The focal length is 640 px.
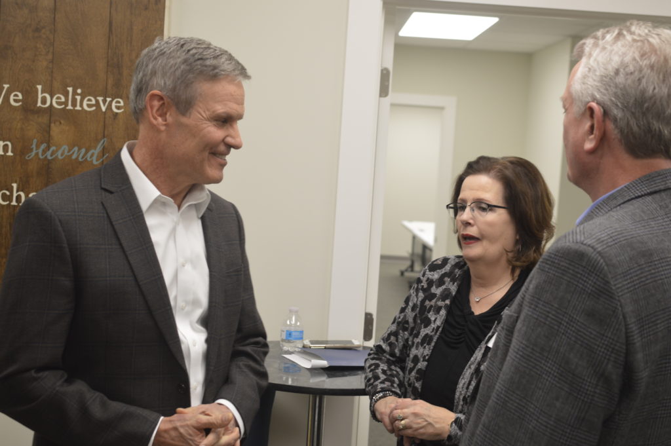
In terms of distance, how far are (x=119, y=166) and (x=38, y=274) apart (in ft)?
1.02

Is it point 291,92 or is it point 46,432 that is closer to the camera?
point 46,432

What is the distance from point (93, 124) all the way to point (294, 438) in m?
1.59

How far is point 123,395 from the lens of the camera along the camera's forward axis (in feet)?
4.46

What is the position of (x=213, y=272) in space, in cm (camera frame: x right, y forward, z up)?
(-29, 152, -12)

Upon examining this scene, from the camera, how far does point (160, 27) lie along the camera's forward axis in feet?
8.39

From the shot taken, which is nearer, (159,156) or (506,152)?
(159,156)

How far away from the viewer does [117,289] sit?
133 centimetres

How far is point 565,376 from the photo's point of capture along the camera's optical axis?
0.84m

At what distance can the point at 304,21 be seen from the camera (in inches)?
108

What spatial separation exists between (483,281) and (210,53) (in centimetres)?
101

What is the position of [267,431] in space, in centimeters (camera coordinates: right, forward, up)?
(-25, 234, -76)

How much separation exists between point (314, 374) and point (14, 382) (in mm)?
1216

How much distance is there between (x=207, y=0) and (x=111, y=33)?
421 mm

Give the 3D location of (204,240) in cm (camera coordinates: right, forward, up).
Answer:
(-32, 156, -4)

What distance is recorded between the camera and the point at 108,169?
1.44m

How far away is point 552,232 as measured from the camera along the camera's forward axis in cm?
197

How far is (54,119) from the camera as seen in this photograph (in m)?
2.55

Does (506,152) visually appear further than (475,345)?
Yes

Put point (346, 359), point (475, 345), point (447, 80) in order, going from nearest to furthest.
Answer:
point (475, 345) → point (346, 359) → point (447, 80)

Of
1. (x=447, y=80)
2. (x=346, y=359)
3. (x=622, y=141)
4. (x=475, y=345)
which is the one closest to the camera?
(x=622, y=141)

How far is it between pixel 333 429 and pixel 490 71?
19.8 feet

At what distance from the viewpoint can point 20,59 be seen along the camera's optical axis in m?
2.52
